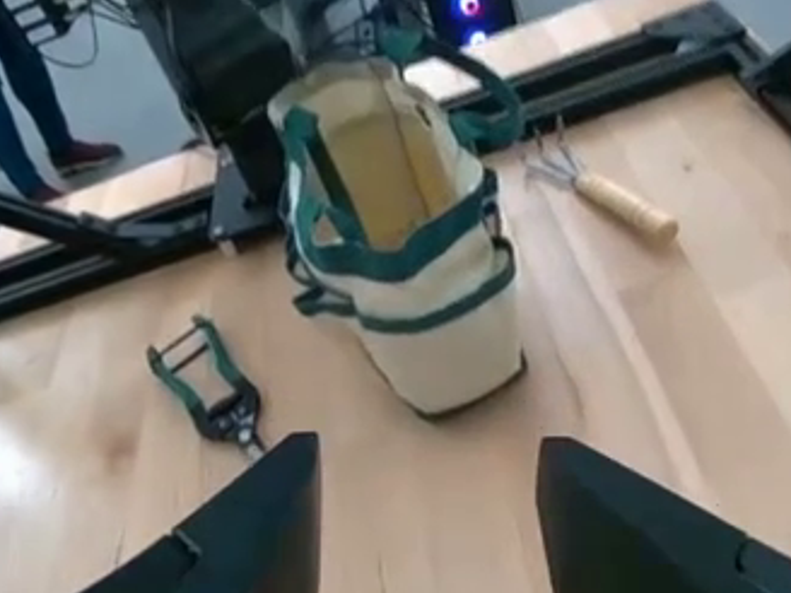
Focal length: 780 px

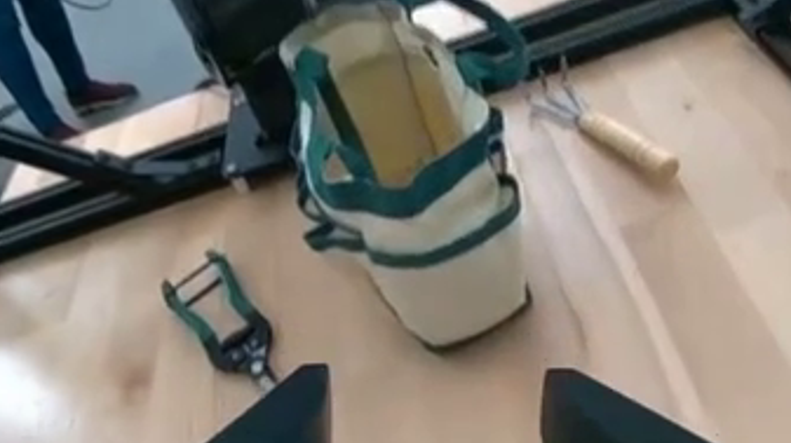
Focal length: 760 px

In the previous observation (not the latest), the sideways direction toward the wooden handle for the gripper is right.
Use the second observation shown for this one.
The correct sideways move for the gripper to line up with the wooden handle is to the right.
